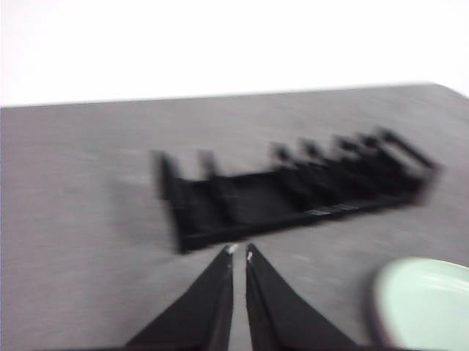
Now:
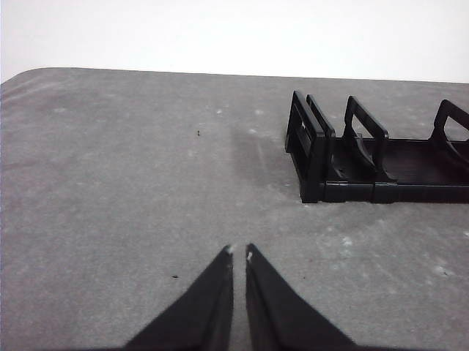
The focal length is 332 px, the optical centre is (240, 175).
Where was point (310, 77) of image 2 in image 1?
[180, 99]
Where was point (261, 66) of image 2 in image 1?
[131, 92]
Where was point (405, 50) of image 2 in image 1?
[259, 68]
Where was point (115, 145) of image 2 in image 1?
out of view
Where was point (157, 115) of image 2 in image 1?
[24, 174]
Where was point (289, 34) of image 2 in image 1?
[153, 60]
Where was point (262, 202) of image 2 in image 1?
[144, 264]
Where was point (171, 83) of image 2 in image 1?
[33, 123]
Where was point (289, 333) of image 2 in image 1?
on the gripper
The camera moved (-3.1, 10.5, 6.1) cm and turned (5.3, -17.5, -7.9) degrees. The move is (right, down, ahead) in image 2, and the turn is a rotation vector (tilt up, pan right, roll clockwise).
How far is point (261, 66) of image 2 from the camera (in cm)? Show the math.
Match in image 1: (131, 92)
Lens distortion: small
Without the rotation = (131, 92) rotated by (-5.3, 17.5, 7.9) degrees = (246, 121)
Parallax in y = 121 - 66 = 55 px
Pixels from centre = 121 - 175 = -54 px
Depth = (focal length * move down - pixels from centre * move ahead) / parallax = (332 * 10.5 - (-54) * 6.1) / 55 = (3486 - (-329.4)) / 55 = 3815.4 / 55 = 69.4 cm
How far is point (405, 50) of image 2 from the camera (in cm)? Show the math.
Match in image 1: (259, 68)
Lens distortion: small
Without the rotation = (259, 68) rotated by (-5.3, 17.5, 7.9) degrees = (377, 106)
Parallax in y = 106 - 50 = 56 px
Pixels from centre = 106 - 175 = -69 px
Depth = (focal length * move down - pixels from centre * move ahead) / parallax = (332 * 10.5 - (-69) * 6.1) / 56 = (3486 - (-420.9)) / 56 = 3906.9 / 56 = 69.8 cm
